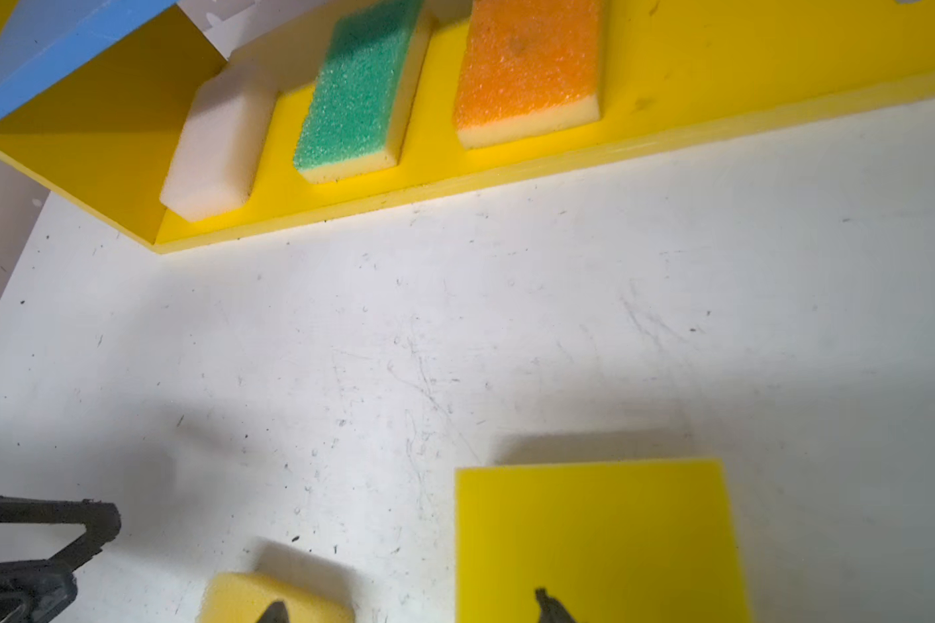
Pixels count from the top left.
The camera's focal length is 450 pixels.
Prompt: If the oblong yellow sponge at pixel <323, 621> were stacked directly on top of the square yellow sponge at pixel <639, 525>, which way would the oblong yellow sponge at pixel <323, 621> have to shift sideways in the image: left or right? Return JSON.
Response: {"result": "right"}

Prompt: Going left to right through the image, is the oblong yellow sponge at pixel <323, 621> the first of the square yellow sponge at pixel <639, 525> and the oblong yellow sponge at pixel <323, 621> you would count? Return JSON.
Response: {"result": "yes"}

